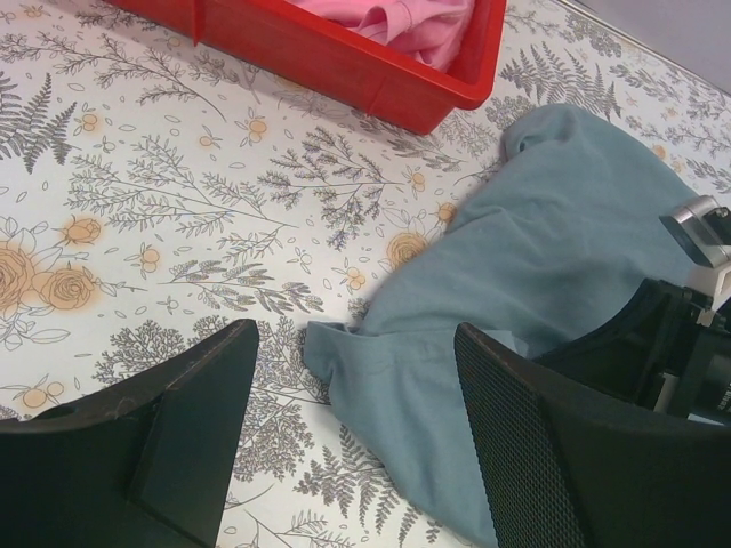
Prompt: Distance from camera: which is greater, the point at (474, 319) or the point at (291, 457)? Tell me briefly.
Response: the point at (474, 319)

